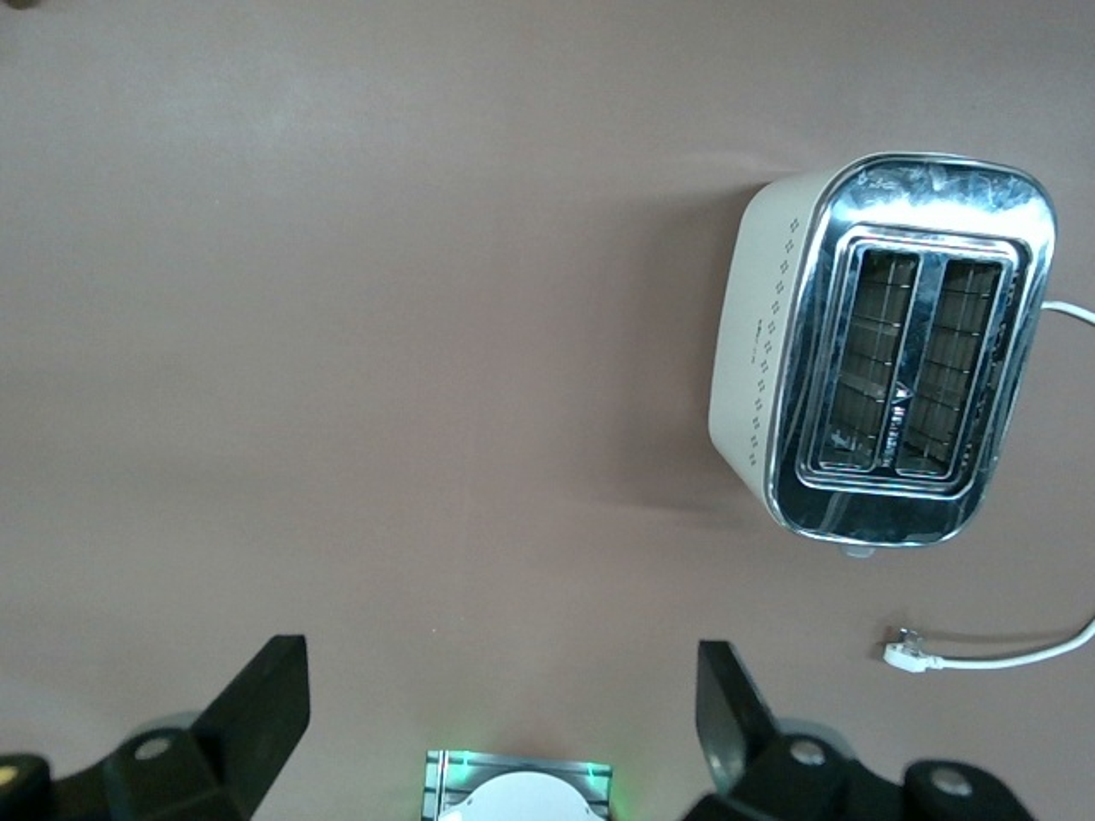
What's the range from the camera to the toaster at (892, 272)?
Around 41.6 centimeters.
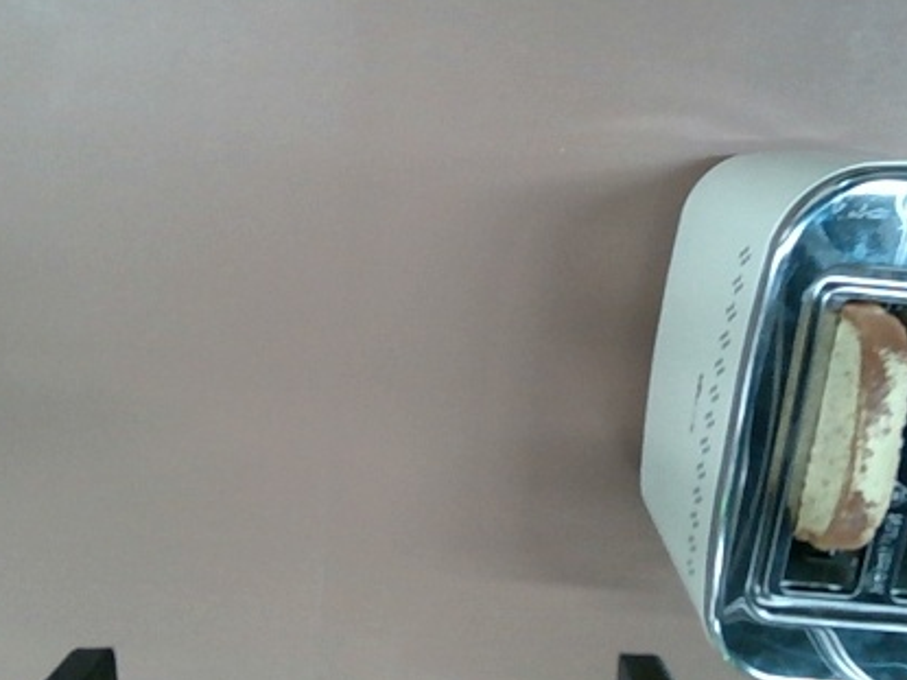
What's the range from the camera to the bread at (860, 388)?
Around 33.2 centimeters.
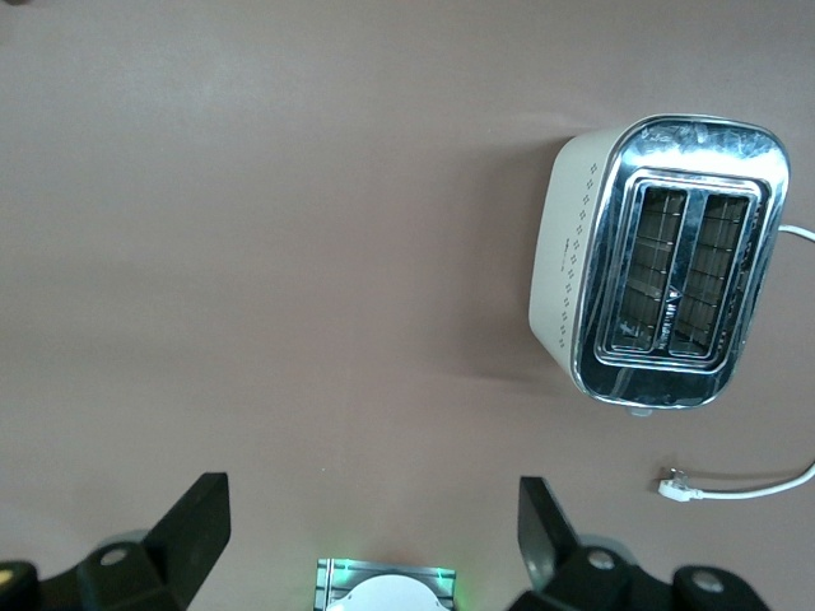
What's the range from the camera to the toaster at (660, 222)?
Around 42.8 centimeters.
